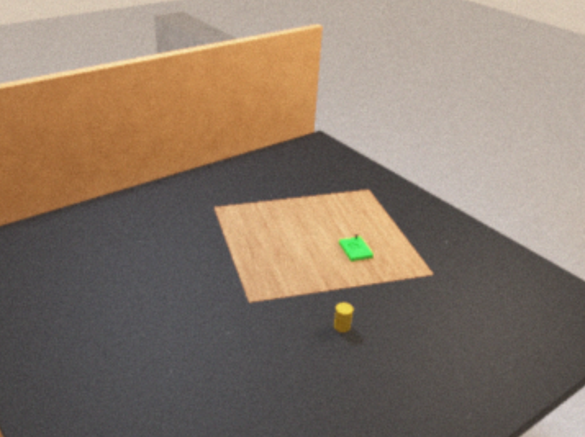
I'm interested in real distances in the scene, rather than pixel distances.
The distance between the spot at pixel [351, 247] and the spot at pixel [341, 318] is 241 mm.
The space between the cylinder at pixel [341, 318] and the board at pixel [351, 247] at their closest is 173 mm.
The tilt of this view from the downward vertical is 57°.
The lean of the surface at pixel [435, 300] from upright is 90°.
